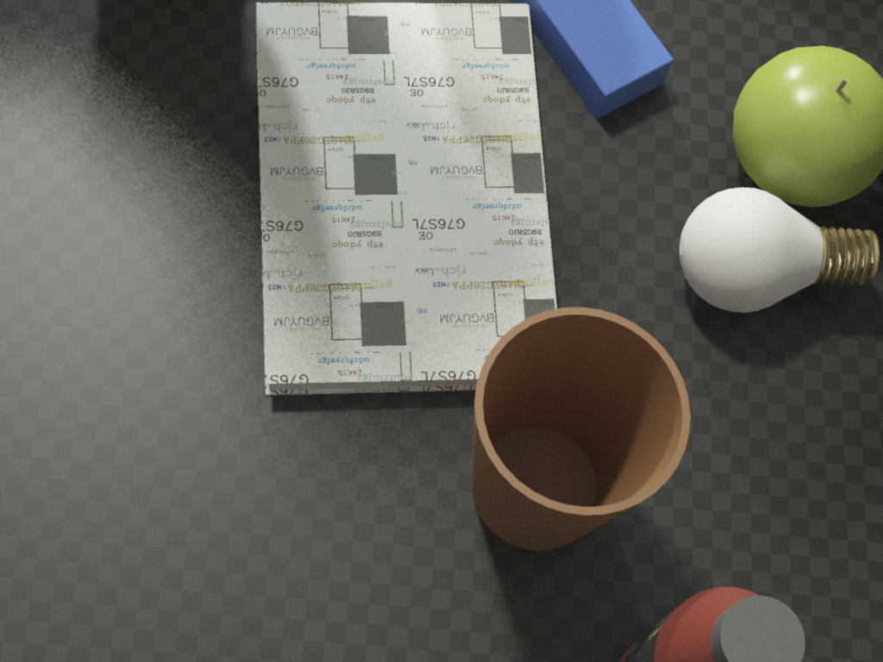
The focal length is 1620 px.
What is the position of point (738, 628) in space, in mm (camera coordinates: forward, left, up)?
(560, -103, -103)

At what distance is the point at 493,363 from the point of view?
0.607 m

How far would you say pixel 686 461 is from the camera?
2.344 ft

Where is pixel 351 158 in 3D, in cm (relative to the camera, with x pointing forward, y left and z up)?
(73.3, 4.1, 7.8)

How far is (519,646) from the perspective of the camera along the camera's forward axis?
2.223 feet

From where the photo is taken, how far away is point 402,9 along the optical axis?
764 mm

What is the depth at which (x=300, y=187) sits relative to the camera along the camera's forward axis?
2.379 ft

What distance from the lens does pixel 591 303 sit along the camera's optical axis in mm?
737

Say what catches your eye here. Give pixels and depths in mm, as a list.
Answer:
- book [397,192]: 729 mm

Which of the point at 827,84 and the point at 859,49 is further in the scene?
the point at 859,49

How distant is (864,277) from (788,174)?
0.057 metres

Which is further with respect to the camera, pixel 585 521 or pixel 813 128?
pixel 813 128

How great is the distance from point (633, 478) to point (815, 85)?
0.654ft

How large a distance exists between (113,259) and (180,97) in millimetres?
87

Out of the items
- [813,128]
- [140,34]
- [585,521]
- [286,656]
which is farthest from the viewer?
[140,34]

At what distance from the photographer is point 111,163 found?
0.736 m

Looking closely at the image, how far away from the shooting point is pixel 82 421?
2.271ft

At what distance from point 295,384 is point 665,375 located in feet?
0.559
